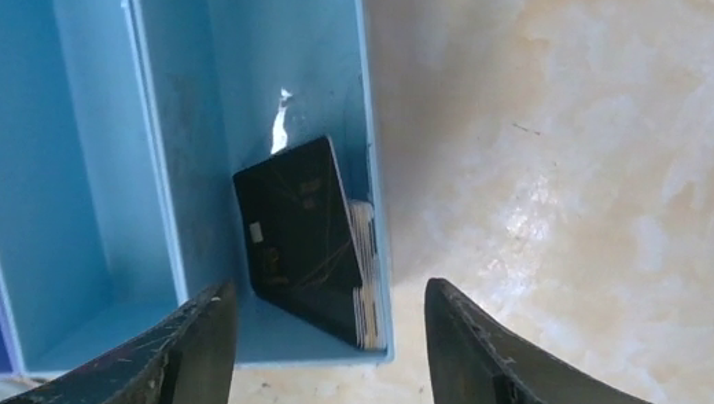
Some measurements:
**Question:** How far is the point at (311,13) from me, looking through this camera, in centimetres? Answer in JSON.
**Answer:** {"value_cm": 25.6}

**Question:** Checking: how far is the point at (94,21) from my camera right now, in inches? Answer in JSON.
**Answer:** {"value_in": 10.5}

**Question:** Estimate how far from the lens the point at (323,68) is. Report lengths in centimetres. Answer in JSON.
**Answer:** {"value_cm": 26.0}

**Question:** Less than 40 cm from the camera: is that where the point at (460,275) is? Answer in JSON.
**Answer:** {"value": true}

